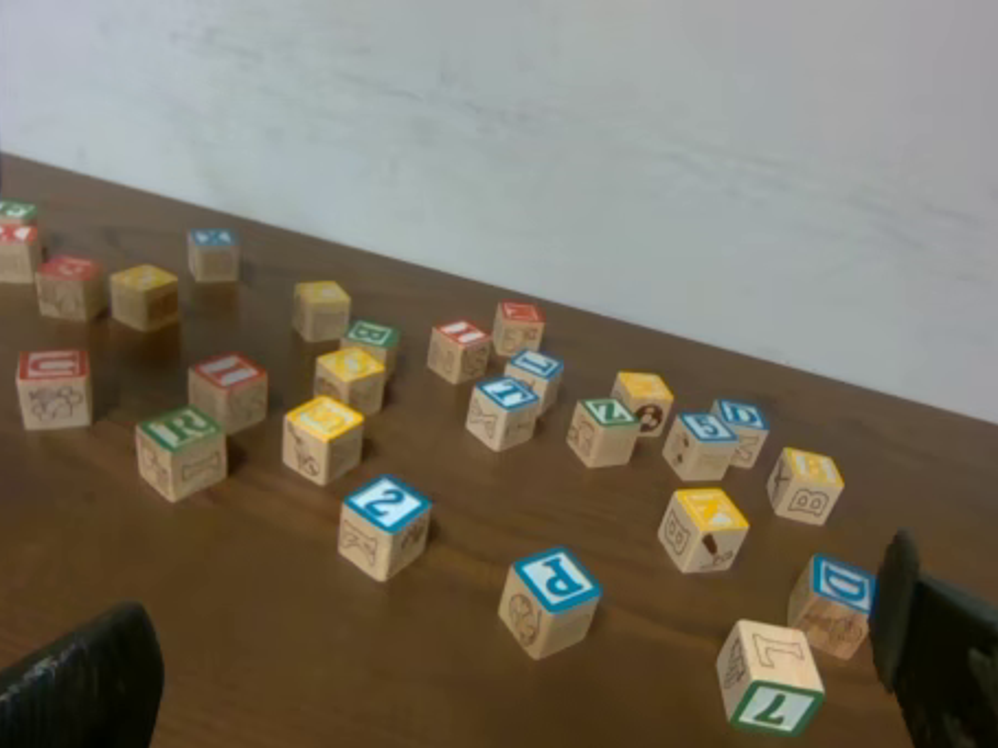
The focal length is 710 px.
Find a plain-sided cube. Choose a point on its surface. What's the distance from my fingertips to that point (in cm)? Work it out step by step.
Where the fingertips would meet: pixel (503, 653), depth ≈ 9.5 cm
Plain-sided cube: pixel (766, 672), depth ≈ 27.9 cm
Forward = object depth - fingertip depth = 27.9 - 9.5 = 18.4 cm
Right of the fingertips ≈ 10.3 cm
Down from the fingertips ≈ 7.6 cm
Distance = √(forward² + right² + down²) = √(18.4² + 10.3² + 7.6²) = 22.4 cm
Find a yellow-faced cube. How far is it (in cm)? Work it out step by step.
Position in the image: (806, 479)
Edge pixels: (794, 517), (815, 455)
Size in the image = √((815 - 794)² + (517 - 455)²) = 65 px
Real size ≈ 3.9 cm
Depth = focal length · real size / size in the image = 710 · 3.9 / 65 = 42.6 cm
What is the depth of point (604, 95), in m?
0.538
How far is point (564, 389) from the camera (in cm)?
49.8
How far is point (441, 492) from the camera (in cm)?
38.1
